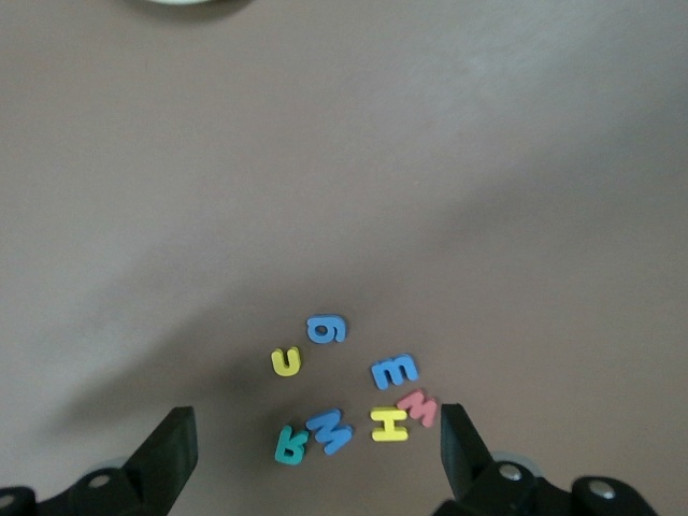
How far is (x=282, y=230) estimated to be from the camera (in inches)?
14.19

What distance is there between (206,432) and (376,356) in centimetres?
18.3

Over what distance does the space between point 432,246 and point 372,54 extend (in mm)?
163

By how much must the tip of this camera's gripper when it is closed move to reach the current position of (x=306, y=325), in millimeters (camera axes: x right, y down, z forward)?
(-24, -1, 209)

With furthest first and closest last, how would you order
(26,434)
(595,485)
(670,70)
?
1. (26,434)
2. (670,70)
3. (595,485)

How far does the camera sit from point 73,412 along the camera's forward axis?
0.408 metres

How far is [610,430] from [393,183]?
0.293m

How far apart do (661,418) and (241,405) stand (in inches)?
14.89

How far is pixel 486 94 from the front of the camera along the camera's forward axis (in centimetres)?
32.9

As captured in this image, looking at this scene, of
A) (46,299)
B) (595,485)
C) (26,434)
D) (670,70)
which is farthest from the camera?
(26,434)

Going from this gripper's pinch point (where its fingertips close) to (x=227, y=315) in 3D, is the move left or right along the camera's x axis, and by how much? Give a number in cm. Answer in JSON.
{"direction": "left", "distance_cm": 9.7}

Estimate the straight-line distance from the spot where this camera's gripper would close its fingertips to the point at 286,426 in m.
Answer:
0.252

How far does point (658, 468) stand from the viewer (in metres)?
0.372

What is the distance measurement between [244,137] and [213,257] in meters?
0.108

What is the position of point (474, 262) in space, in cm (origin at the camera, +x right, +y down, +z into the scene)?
(10.9, 0.3, 35.2)

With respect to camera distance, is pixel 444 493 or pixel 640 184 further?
pixel 444 493

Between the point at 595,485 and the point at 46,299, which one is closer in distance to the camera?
the point at 595,485

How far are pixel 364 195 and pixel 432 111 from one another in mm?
86

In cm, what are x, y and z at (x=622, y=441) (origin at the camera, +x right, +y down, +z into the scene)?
(24.8, 16.3, 37.0)

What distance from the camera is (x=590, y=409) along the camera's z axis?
36.7 centimetres

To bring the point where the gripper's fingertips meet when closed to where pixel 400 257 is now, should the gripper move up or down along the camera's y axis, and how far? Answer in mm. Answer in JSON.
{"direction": "up", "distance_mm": 62}

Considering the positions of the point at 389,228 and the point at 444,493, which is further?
the point at 444,493

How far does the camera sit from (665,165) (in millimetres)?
328

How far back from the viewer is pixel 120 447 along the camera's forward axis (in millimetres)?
410

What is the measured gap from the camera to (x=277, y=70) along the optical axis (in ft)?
1.111

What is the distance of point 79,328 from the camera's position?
0.392 metres

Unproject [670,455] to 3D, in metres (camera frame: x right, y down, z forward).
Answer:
(0.289, 0.175, 0.369)
